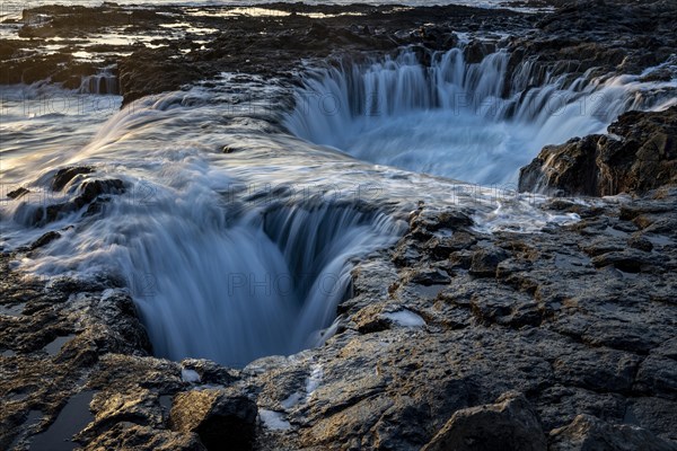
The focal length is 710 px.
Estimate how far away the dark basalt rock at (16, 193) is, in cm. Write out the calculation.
Opposite edges: (7, 197), (27, 188)
True span ≈ 29.9 cm
Span in the image = √((27 − 7)² + (197 − 188)²) = 22 px
Depth = focal length × true span / span in the image = 710 × 29.9 / 22 = 965.0 cm
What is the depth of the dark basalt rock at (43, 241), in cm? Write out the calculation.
Opposite edges: (30, 248), (59, 232)
True span ≈ 36.1 cm
Span in the image = √((59 − 30)² + (248 − 232)²) = 33 px
Depth = focal length × true span / span in the image = 710 × 36.1 / 33 = 776.7 cm
